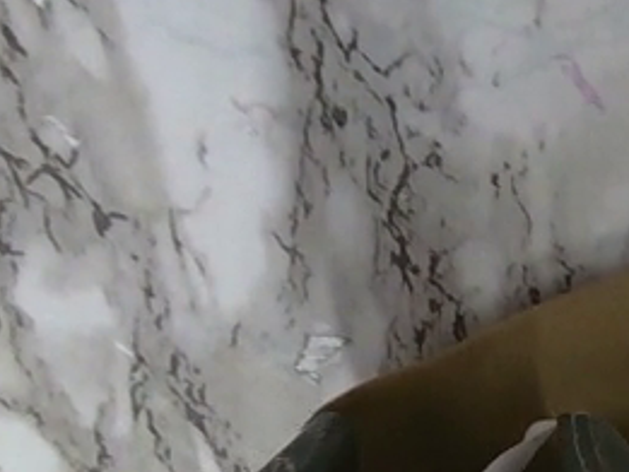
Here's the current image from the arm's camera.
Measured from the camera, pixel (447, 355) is 17.0 centimetres away.
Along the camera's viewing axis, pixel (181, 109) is 17.6 centimetres out.
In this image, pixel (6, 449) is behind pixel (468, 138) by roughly 3.7 centimetres.
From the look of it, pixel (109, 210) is 18.5 centimetres from the camera.
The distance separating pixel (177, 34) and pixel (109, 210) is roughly 3.3 centimetres.
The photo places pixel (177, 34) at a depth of 17.2 centimetres.
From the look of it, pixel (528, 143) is 16.8 centimetres from the camera.
